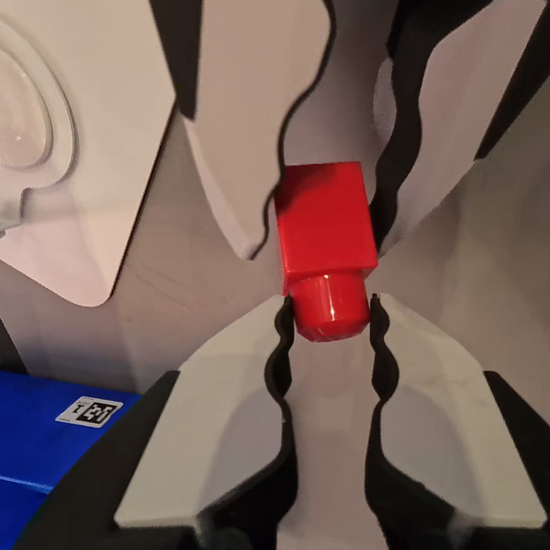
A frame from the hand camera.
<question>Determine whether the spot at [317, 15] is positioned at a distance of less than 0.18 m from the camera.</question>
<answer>yes</answer>
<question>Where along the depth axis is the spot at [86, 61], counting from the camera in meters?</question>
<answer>Roughly 0.234 m.</answer>
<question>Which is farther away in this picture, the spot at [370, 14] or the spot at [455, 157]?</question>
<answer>It's the spot at [370, 14].</answer>
